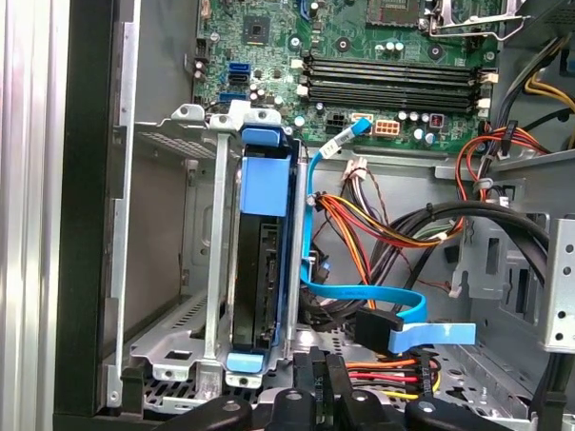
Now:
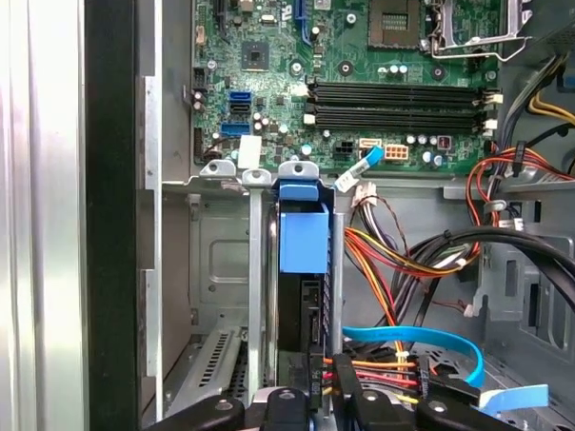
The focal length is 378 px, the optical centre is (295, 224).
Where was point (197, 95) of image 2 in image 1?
[198, 65]
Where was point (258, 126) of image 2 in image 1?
[254, 96]
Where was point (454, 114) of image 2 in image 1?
[448, 93]
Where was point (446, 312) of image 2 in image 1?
[431, 291]
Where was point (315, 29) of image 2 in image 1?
[314, 5]
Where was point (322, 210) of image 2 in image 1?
[284, 158]
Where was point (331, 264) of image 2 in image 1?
[292, 211]
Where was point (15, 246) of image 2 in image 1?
[28, 201]
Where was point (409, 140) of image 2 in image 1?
[401, 116]
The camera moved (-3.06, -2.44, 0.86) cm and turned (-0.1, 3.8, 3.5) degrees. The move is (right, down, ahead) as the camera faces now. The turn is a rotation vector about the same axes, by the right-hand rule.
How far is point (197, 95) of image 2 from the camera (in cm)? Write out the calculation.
Match in image 1: (198, 65)
Lens distortion: small
Corrected for the turn = (198, 65) rotated by (0.1, -3.8, -3.5) degrees = (161, 68)
Shift in x = 161 − 197 = -36 px
Pixels from centre = 161 − 295 = -134 px
Depth = (focal length × move right − pixels from centre × move ahead) ÷ shift = (378 × (-3.06) − (-134) × 0.86) ÷ (-36) = (-1156.68 − (-115.24)) ÷ (-36) = -1041.44 ÷ (-36) = 28.9 cm
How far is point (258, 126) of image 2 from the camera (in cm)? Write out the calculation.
Match in image 1: (254, 96)
Lens distortion: small
Corrected for the turn = (254, 96) rotated by (0.1, -3.8, -3.5) degrees = (221, 98)
Shift in x = 221 − 258 = -37 px
Pixels from centre = 221 − 295 = -74 px
Depth = (focal length × move right − pixels from centre × move ahead) ÷ shift = (378 × (-3.06) − (-74) × 0.86) ÷ (-37) = (-1156.68 − (-63.64)) ÷ (-37) = -1093.04 ÷ (-37) = 29.5 cm
